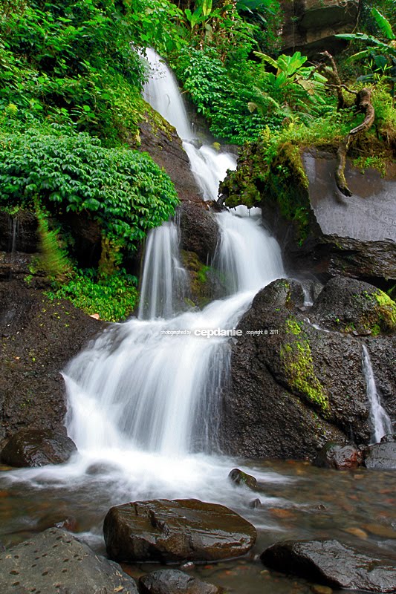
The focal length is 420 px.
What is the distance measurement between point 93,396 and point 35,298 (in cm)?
214

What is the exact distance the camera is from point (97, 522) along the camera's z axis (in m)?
3.22

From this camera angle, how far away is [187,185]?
10.6 m

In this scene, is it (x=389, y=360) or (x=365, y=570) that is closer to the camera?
(x=365, y=570)

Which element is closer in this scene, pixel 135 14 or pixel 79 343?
pixel 79 343

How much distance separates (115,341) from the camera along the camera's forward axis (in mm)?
6410

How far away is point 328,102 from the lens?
1476 centimetres

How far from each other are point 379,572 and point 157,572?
1259mm

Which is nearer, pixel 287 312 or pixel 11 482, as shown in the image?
pixel 11 482

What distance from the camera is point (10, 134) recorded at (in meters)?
7.35

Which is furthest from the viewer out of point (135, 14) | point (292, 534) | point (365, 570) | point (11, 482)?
point (135, 14)

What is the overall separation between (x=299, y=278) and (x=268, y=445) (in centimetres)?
356

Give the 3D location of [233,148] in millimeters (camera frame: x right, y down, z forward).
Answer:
(1181, -4908, 13875)

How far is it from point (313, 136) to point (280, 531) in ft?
23.5

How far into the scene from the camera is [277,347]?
5.23 meters

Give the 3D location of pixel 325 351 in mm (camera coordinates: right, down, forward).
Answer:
(1589, 679, 5211)

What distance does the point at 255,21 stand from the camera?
1864 centimetres

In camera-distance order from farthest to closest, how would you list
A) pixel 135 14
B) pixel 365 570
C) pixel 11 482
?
1. pixel 135 14
2. pixel 11 482
3. pixel 365 570

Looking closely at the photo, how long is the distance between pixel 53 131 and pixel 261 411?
638cm

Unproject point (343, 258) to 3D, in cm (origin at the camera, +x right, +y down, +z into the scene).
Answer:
(242, -64, 696)

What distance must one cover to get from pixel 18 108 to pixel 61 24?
2.48m

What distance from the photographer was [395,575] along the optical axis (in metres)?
2.35

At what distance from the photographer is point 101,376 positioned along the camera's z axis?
5.86m
